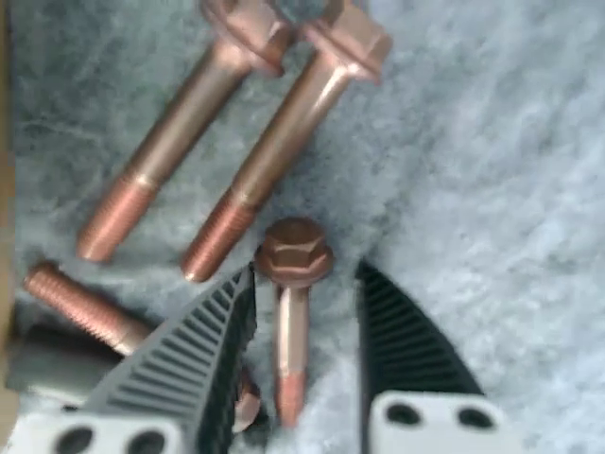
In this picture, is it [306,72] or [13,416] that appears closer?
[306,72]

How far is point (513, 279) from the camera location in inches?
4.87

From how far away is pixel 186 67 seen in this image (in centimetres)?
10.4

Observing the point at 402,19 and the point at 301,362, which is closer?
the point at 402,19

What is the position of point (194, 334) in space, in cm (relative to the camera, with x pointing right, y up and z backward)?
(-2.5, -2.5, -10.1)

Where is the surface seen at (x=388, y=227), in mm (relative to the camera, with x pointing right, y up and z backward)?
(24, 1, -120)

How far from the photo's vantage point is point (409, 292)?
0.422 ft

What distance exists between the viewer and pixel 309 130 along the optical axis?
0.103 m

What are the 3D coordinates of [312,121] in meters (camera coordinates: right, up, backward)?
(0.003, 0.026, -0.101)

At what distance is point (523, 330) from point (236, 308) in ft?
0.291

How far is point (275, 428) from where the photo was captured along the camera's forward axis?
159 mm

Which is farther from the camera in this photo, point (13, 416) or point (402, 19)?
point (13, 416)

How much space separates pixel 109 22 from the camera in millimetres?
100

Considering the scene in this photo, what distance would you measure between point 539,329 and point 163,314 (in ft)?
0.388

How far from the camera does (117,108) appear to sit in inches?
4.28

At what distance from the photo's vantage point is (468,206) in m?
0.115

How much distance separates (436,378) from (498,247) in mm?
50

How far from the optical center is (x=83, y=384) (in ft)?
0.436

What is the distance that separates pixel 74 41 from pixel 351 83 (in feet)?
0.220

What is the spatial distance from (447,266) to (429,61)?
0.056 metres
